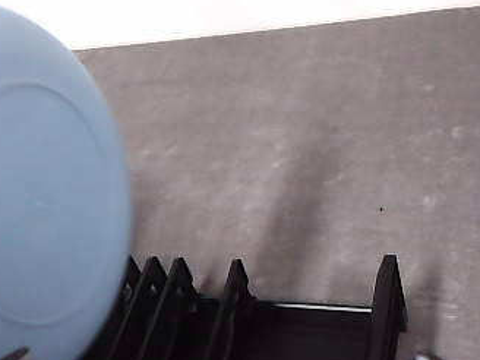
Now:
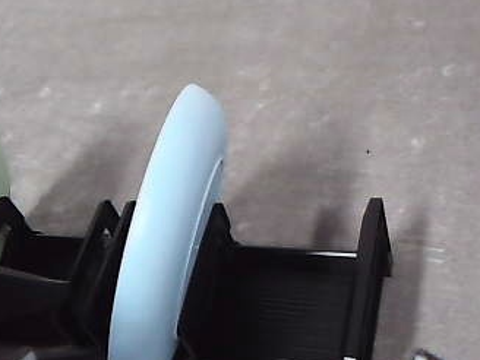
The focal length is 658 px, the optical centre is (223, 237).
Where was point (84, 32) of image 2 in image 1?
[107, 95]
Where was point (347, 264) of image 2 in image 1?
[362, 319]
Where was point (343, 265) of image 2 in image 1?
[358, 320]
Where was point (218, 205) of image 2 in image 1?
[237, 261]
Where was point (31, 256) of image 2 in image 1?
hidden
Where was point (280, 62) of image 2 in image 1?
[295, 123]
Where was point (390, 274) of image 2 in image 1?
[405, 330]
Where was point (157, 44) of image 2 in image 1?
[177, 106]
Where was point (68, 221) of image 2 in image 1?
hidden
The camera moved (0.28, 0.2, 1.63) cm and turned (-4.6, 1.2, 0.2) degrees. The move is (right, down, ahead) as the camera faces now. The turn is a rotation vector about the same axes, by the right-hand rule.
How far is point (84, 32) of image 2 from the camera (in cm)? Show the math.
Same point in image 1: (107, 95)
Lens distortion: small
With the camera's turn undone = (107, 95) rotated by (4.6, -1.2, -0.2) degrees = (90, 38)
Disparity in x = 90 − 84 = 6 px, too small to triangulate
Depth by eye ≈ 79.0 cm
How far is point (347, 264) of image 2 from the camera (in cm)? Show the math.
Same point in image 1: (362, 319)
Lens distortion: small
With the camera's turn undone = (362, 319) rotated by (4.6, -1.2, -0.2) degrees = (347, 265)
Disparity in y = 265 − 264 = 1 px, too small to triangulate
Depth by eye ≈ 48.0 cm
